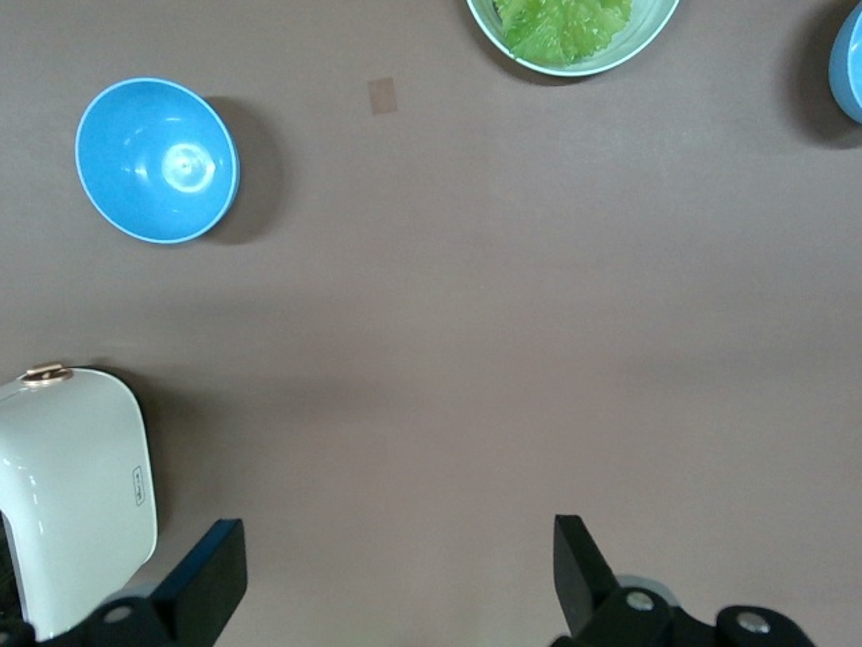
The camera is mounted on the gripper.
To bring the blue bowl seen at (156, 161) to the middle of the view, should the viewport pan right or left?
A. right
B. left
B.
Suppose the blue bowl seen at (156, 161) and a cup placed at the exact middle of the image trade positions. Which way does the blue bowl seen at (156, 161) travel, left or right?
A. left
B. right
B.
